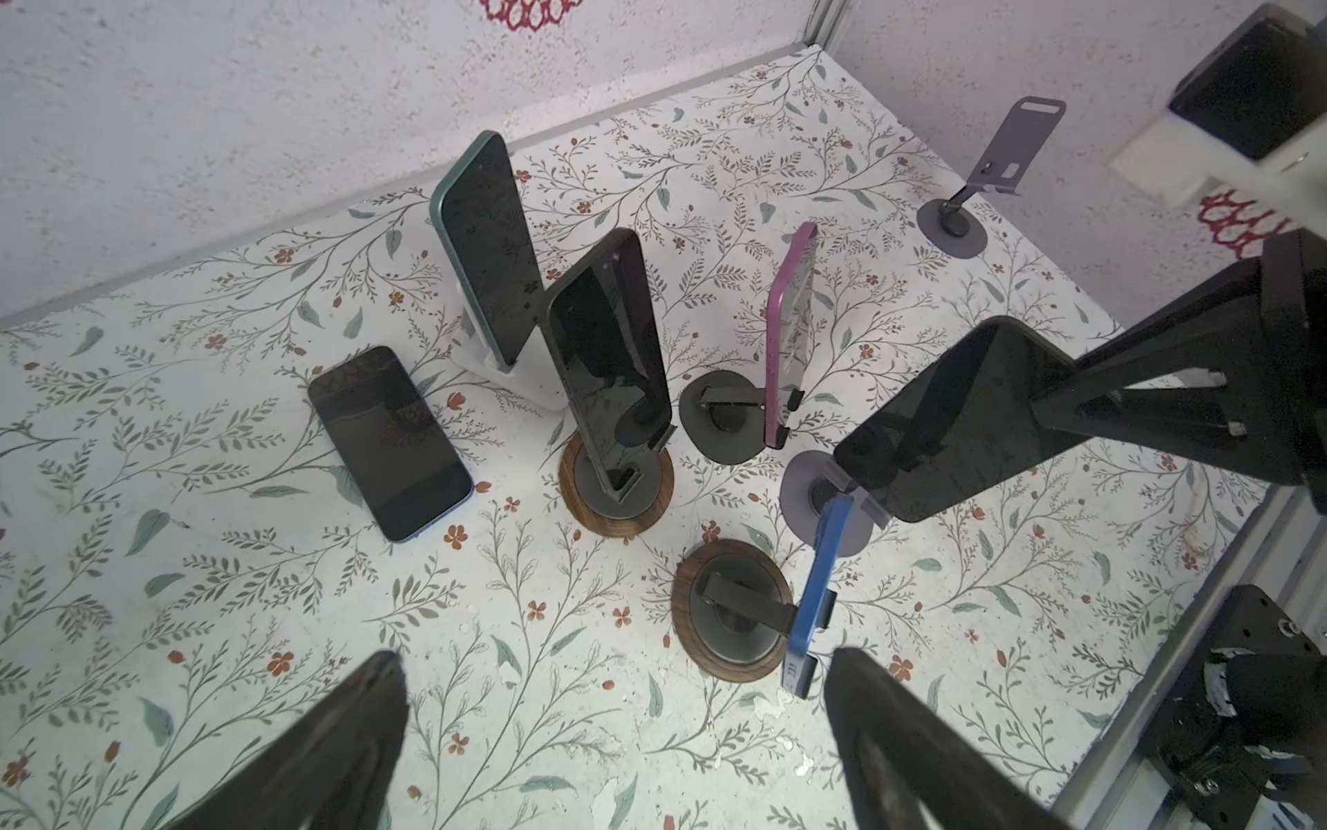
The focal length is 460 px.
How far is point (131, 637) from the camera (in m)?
0.299
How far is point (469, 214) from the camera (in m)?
0.272
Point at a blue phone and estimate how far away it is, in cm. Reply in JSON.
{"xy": [817, 582], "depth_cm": 18.9}
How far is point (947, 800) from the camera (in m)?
0.060
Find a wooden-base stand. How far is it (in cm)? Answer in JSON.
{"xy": [733, 631], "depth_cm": 33.6}
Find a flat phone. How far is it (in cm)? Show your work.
Position in the image: (391, 441)
Edge pixels: (344, 361), (435, 520)
Span in the image = √((435 − 344)² + (520 − 361)²) = 183 px
Real span ≈ 14.7 cm
Distance from the camera = focal length × real span / span in the image = 460 × 14.7 / 183 = 37.0 cm
